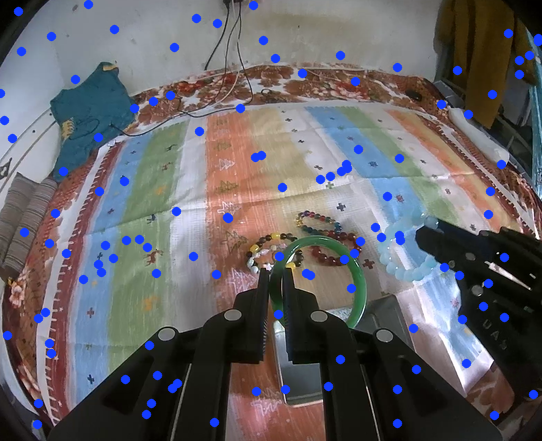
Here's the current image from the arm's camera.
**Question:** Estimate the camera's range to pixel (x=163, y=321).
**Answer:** Roughly 239 mm.

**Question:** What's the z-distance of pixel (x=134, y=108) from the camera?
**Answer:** Roughly 658 mm.

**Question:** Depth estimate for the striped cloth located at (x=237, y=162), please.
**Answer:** Roughly 448 mm.

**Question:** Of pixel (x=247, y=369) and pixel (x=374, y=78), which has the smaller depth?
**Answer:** Pixel (x=247, y=369).

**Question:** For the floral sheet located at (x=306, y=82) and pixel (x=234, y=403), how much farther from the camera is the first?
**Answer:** Roughly 576 mm.

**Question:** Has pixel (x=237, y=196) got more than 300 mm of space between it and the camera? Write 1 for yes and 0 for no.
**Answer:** 1

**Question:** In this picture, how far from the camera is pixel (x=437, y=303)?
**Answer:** Roughly 237 mm.

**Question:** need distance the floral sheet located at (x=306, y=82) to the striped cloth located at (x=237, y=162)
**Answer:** Roughly 583 mm.

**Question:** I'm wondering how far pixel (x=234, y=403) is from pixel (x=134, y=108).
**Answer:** Roughly 981 mm.

